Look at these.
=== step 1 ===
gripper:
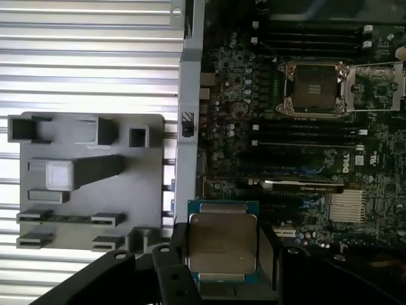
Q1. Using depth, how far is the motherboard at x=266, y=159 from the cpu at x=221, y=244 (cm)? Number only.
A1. 21.3

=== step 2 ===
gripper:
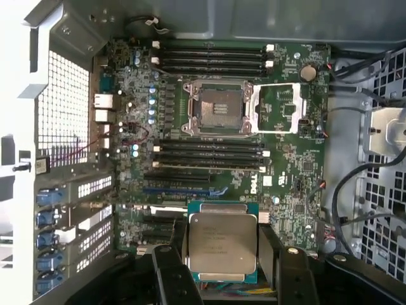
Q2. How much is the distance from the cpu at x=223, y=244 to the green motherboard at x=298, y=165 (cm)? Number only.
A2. 22.4

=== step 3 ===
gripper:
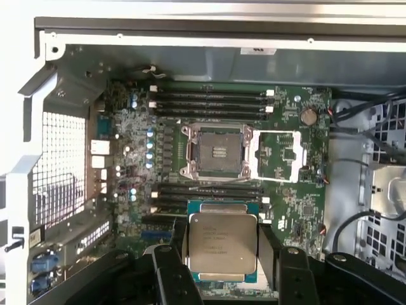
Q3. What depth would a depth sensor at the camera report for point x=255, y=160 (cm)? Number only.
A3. 32.3

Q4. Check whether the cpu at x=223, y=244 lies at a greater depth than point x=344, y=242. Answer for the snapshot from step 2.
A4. no

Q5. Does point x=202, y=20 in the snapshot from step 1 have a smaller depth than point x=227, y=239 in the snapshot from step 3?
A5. no

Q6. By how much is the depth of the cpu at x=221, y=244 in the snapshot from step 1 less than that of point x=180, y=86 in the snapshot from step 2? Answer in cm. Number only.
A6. 18.3

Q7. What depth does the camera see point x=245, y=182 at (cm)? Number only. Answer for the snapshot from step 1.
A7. 34.3

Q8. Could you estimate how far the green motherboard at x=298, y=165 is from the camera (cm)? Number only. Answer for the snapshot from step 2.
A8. 34.1

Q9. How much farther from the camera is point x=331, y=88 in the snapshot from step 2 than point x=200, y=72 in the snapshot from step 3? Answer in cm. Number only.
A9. 5.2

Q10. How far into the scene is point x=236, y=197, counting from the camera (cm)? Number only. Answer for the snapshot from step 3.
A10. 33.2

